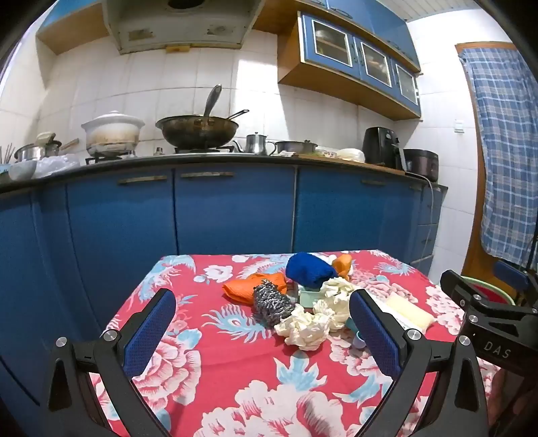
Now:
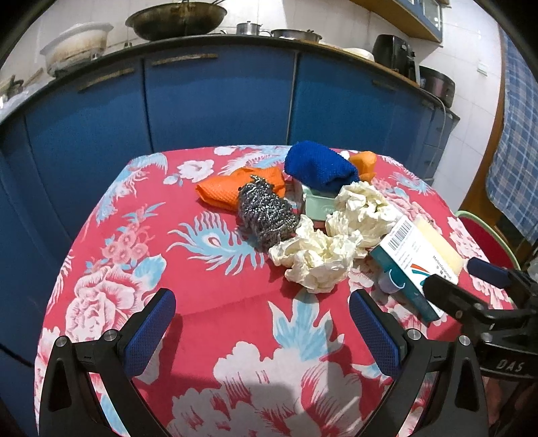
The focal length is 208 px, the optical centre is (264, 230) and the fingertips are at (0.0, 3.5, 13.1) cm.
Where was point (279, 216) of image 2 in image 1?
[281, 305]
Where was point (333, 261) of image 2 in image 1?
[312, 325]
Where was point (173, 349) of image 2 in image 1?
[207, 383]
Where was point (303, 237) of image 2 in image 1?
[295, 315]
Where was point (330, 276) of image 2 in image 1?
[313, 337]
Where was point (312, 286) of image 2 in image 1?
[302, 344]
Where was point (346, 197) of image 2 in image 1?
[325, 289]
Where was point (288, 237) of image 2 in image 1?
[286, 317]
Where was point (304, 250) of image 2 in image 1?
[295, 321]
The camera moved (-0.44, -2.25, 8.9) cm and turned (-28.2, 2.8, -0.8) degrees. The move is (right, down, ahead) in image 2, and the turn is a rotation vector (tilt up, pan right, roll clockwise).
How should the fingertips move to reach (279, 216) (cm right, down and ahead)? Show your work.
Match in image 1: (281, 305)
Lens distortion: too large to triangulate
Depth by eye ≈ 16.2 cm
Right of the camera = (x - centre x) × depth / focal length = (279 - 264) × 16.2 / 208 = 1.2 cm
Down from the camera = (y - centre y) × depth / focal length = (216 - 230) × 16.2 / 208 = -1.1 cm
Offset = (right, down, depth) - fingertips = (1.2, -1.1, 16.2) - (0.0, 3.5, 13.1) = (1.2, -4.6, 3.1) cm
Between the fingers? no
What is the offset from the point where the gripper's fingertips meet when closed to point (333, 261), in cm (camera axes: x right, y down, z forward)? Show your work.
Match in image 1: (312, 325)
Lens distortion: too large to triangulate
Depth by eye ≈ 11.4 cm
Right of the camera ≈ 3.9 cm
Down from the camera ≈ 1.8 cm
Offset = (right, down, depth) - fingertips = (3.9, 1.8, 11.4) - (0.0, 3.5, 13.1) = (3.9, -1.7, -1.7) cm
Between the fingers? no
